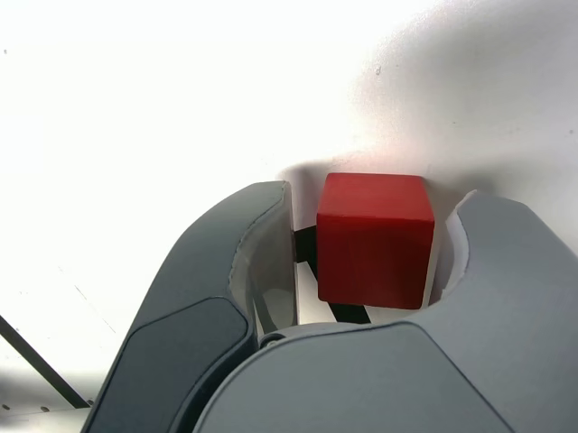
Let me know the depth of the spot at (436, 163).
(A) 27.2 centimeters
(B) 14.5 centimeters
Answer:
B
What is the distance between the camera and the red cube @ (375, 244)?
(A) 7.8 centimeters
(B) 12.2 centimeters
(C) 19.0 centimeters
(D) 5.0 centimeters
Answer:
B
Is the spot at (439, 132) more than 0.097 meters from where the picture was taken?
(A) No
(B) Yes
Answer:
B
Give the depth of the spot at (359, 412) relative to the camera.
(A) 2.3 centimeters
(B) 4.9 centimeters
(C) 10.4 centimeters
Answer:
B
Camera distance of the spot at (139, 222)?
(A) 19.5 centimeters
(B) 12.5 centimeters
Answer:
A
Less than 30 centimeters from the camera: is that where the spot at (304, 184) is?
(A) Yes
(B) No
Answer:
A
